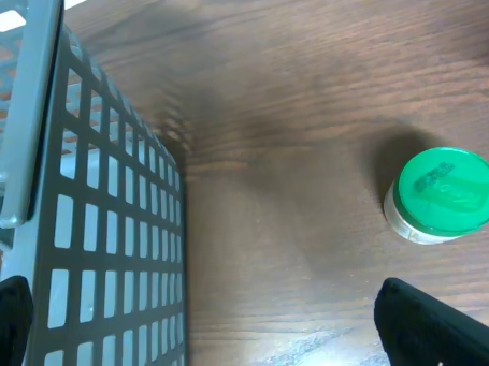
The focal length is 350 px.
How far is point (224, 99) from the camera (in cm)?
43.1
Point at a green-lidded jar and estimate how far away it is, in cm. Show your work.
Pixel: (444, 198)
Opposite edges: (423, 151), (459, 236)
Apparent span = sqrt((459 - 423)^2 + (236 - 151)^2) = 92 px
Physical span ≈ 6.6 cm
Distance from the camera = focal length * physical span / apparent span = 350 * 6.6 / 92 = 25.1 cm
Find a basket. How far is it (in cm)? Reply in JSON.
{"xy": [14, 160], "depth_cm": 13.0}
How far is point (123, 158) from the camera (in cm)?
24.1
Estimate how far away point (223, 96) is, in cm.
43.3
